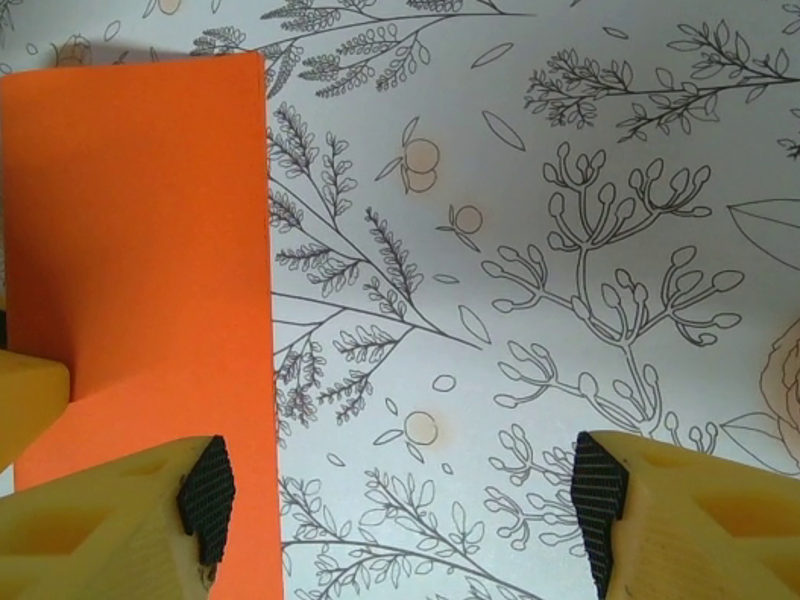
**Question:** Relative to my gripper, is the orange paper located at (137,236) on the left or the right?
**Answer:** left

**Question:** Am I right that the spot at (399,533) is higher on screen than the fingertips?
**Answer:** no

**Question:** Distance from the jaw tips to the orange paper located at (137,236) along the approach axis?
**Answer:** 9.2 centimetres

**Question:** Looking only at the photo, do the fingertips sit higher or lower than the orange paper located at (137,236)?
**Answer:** lower

